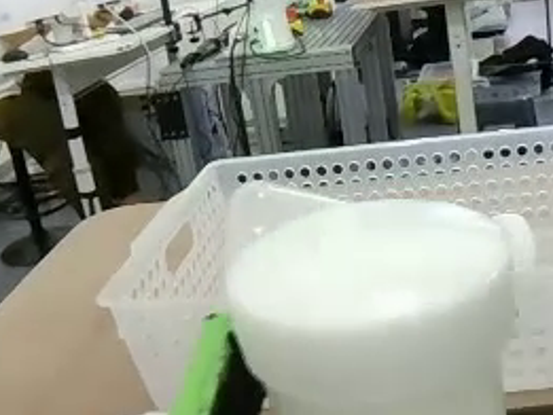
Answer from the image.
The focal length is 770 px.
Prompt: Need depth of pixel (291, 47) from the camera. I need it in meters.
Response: 2.53 meters.

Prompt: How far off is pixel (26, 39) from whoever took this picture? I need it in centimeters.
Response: 252 centimeters.

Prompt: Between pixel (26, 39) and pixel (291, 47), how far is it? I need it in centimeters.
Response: 91 centimeters.

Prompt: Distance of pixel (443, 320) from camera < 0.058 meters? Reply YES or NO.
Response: NO.

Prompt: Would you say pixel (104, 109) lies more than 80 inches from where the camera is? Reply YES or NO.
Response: YES.

